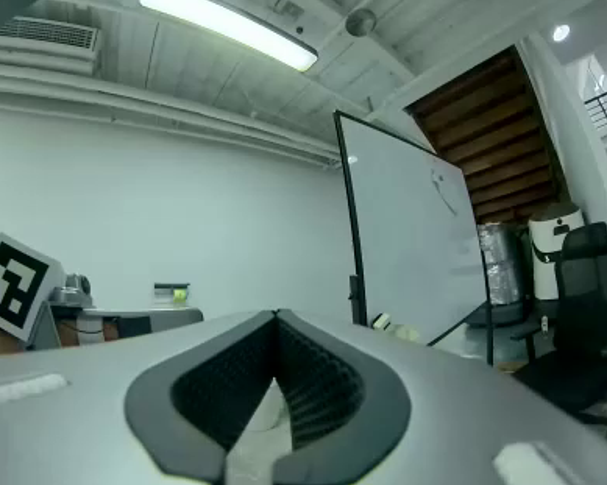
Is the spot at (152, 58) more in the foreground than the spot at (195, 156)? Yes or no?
yes
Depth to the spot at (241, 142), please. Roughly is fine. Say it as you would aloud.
two hundred twenty-nine centimetres
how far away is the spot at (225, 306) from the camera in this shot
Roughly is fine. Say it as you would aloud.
two hundred eleven centimetres
